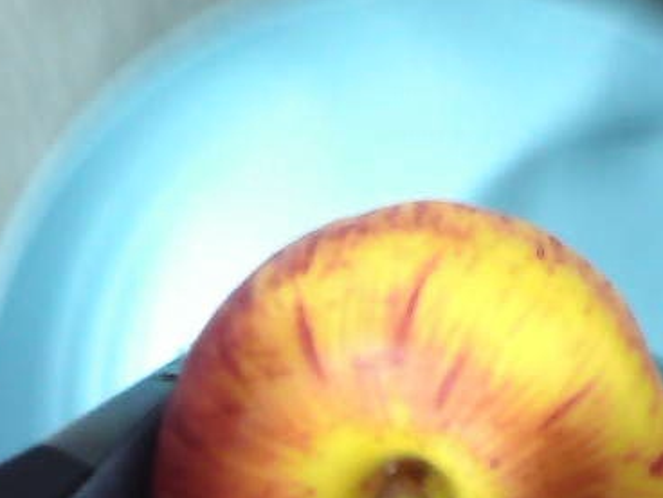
1. Depth to the blue plate seen at 366,92, please.
(A) 103 mm
(B) 189 mm
(C) 632 mm
(D) 346 mm
(B)
2. Depth to the apple seen at 415,444, please.
(A) 299 mm
(B) 89 mm
(C) 163 mm
(D) 48 mm
(B)
3. Depth to the point at 134,401, please.
(A) 416 mm
(B) 218 mm
(C) 114 mm
(D) 795 mm
(C)
